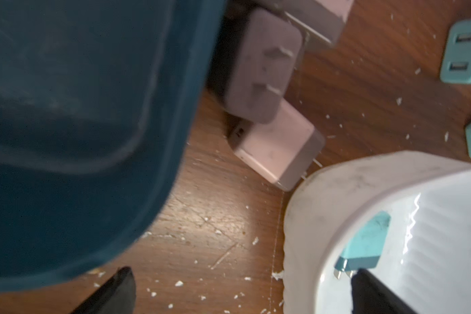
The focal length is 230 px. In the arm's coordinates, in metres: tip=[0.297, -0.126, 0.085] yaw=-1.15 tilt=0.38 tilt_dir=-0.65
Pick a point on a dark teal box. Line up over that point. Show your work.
Dark teal box: pixel (38, 99)
Going straight down, the gripper lands at: (208, 187)
Offset right in the picture: about -0.083 m
Offset up in the picture: about 0.060 m
Picture right, in the arm's axes = (cos(yaw), sin(yaw)) = (cos(-1.15), sin(-1.15)) = (0.408, -0.913)
Picture up, in the arm's axes = (-sin(yaw), cos(yaw)) = (0.913, 0.408)
Move = offset right * picture right + offset up * picture up = -0.083 * (0.408, -0.913) + 0.060 * (0.913, 0.408) = (0.021, 0.100) m
Goal = tip + move = (0.297, -0.126) + (0.021, 0.100) = (0.318, -0.026) m
Length of the move = sqrt(0.021^2 + 0.100^2) = 0.102 m
Lined up to begin with (within 0.02 m)? 0.102 >= 0.02, so no
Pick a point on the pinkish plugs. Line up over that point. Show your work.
Pinkish plugs: pixel (266, 68)
Going straight down, the gripper lands at: (208, 187)
Offset right in the picture: about 0.017 m
Offset up in the picture: about 0.073 m
Picture right, in the arm's axes = (cos(yaw), sin(yaw)) = (cos(-1.15), sin(-1.15)) = (0.408, -0.913)
Picture up, in the arm's axes = (-sin(yaw), cos(yaw)) = (0.913, 0.408)
Move = offset right * picture right + offset up * picture up = 0.017 * (0.408, -0.913) + 0.073 * (0.913, 0.408) = (0.074, 0.014) m
Goal = tip + move = (0.297, -0.126) + (0.074, 0.014) = (0.371, -0.112) m
Length of the move = sqrt(0.074^2 + 0.014^2) = 0.075 m
Lined up to begin with (within 0.02 m)? 0.075 >= 0.02, so no
